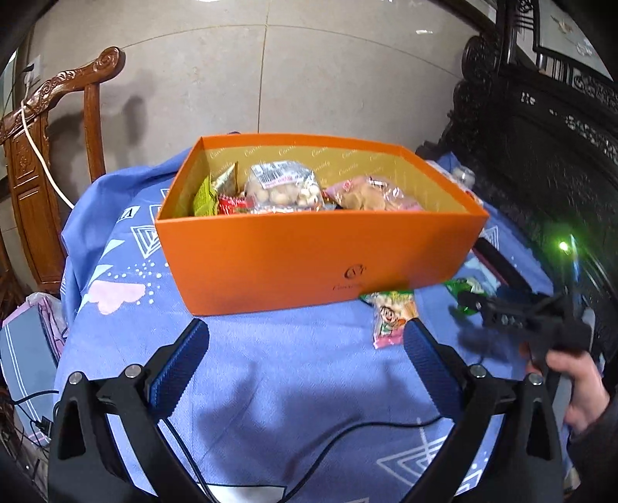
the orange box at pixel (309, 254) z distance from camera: 0.19 metres
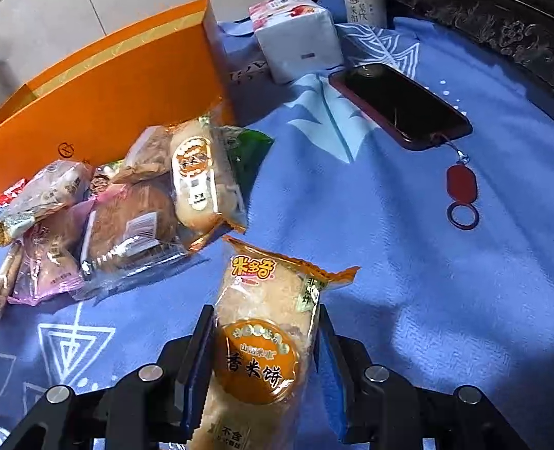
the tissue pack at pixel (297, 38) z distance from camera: 0.31 metres
